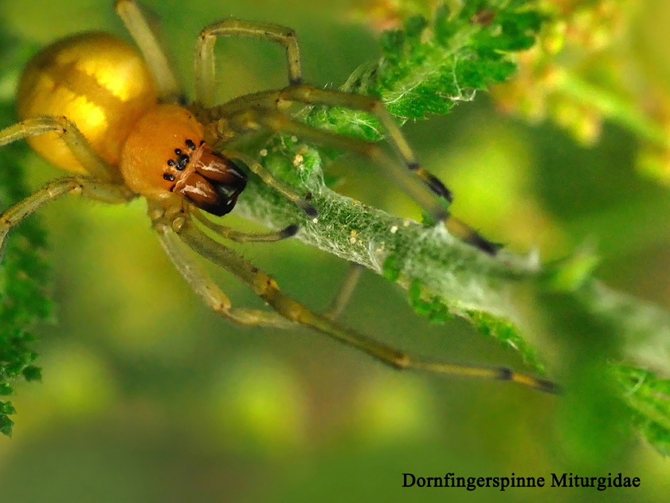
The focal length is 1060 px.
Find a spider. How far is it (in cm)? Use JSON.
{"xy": [193, 163], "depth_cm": 4.5}
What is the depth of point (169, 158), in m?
0.046
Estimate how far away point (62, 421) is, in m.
0.054
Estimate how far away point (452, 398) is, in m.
0.055
